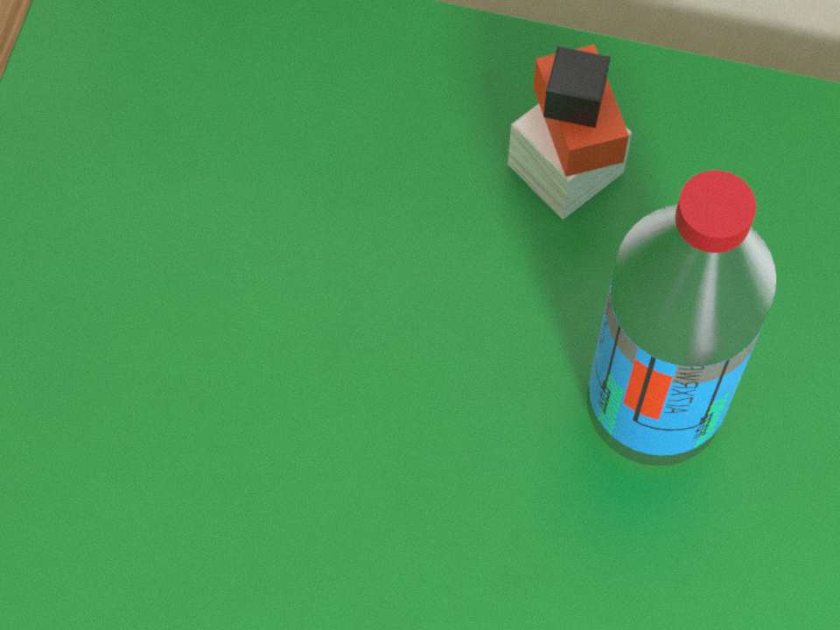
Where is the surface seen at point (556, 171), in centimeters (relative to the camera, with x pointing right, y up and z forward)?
(6.8, 7.1, 89.9)

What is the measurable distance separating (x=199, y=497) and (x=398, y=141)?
8.66 inches

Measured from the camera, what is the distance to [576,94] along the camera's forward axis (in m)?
0.853

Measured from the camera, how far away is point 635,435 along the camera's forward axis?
84.7 centimetres

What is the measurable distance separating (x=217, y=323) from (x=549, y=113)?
0.197 metres

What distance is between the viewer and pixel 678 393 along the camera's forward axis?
2.595 feet

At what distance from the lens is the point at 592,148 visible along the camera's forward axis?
87.4cm

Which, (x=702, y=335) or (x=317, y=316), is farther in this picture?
(x=317, y=316)

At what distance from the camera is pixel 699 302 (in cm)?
73.1

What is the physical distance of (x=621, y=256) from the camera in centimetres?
75.9

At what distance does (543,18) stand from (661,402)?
0.371 meters

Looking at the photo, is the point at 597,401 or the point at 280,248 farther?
the point at 280,248

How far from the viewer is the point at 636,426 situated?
83.8 centimetres

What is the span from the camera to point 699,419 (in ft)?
2.708

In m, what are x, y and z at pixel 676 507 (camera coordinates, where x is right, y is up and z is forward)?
(0.124, -0.093, 0.867)

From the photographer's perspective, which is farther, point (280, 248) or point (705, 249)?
point (280, 248)

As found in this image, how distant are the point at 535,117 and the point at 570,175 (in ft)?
0.122

